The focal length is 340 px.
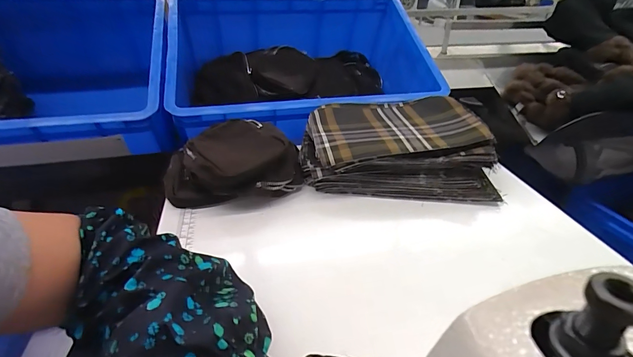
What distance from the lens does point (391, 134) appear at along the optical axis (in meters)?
0.52

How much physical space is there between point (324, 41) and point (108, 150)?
0.56 meters

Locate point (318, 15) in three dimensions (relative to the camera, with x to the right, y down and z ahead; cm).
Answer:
(0.4, -38.8, 81.9)

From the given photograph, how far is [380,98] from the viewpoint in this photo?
0.63 m

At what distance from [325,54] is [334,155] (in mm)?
522

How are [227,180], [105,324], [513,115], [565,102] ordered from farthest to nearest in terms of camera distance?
1. [513,115]
2. [565,102]
3. [227,180]
4. [105,324]

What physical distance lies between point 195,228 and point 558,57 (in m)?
1.15

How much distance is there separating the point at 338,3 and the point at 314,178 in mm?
508

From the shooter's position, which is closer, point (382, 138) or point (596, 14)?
point (382, 138)

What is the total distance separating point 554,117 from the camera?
0.88 metres

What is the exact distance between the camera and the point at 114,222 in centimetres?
31.3

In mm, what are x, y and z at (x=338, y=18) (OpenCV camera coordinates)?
(54, -391, 842)

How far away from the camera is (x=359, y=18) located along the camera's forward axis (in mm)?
859

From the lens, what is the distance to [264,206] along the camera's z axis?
47.7 cm

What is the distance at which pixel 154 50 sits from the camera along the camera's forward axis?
0.63 metres

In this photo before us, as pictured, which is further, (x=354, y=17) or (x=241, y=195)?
(x=354, y=17)

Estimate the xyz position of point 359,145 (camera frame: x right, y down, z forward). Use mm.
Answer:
(62, -47, 494)

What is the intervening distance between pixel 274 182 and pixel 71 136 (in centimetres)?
34.7

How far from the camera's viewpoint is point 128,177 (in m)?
0.71

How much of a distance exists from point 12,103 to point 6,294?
0.62 m

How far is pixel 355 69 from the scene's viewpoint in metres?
0.86

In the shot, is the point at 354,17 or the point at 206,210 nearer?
the point at 206,210

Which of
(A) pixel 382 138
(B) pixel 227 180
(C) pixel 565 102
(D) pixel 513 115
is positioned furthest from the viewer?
(D) pixel 513 115
